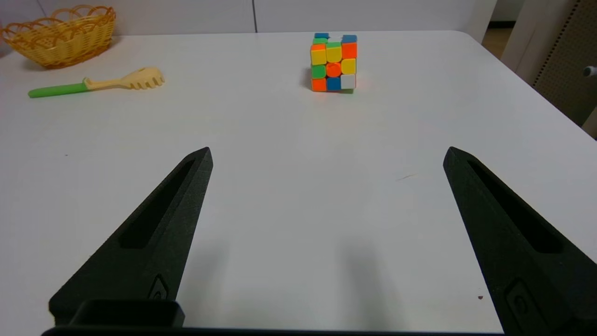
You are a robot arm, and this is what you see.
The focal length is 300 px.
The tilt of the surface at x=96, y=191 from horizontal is 0 degrees.
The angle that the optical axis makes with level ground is 41 degrees.
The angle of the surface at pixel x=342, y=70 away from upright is 1 degree.
